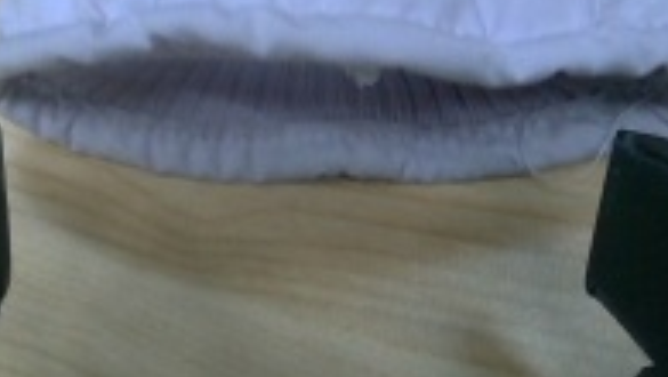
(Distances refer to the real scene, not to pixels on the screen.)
> How far from pixel [268, 351] is pixel [241, 56]? A rough figure will do.
Approx. 46 millimetres
> how far away is pixel [241, 56] from the camera in this shot
A rough figure will do.
Approx. 98 millimetres
> For the log: distance between pixel [501, 231] and pixel [210, 337]? A rough figure will do.
Approx. 51 millimetres
> Could you estimate how far pixel [107, 207] is from the camera? A rough figure will do.
Approx. 124 millimetres
> Give the depth of pixel [152, 179] relative to the camera. A rough figure will do.
Approx. 127 millimetres
> Guess how far pixel [268, 351] is from the lens. A rough figure will do.
Approx. 115 millimetres
> Pixel [501, 231] is it farther from camera than pixel [107, 18]?
Yes
> How far is it from pixel [152, 179] over to pixel [107, 207]? A rough figure will do.
Approx. 9 millimetres
